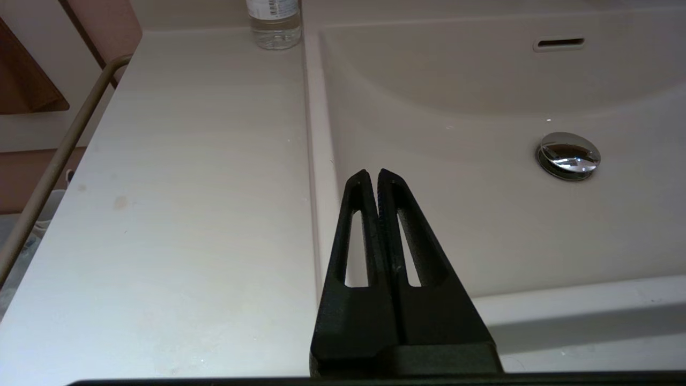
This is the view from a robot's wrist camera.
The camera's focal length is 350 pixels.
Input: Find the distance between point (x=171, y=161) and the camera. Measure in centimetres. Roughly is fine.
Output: 37 cm
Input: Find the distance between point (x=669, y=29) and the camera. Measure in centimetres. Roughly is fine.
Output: 40 cm
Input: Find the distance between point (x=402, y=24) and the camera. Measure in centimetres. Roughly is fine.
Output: 39 cm
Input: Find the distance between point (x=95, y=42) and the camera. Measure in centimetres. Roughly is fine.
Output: 53 cm
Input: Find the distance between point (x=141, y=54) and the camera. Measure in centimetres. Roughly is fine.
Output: 50 cm
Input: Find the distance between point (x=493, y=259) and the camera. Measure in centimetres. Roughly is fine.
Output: 32 cm
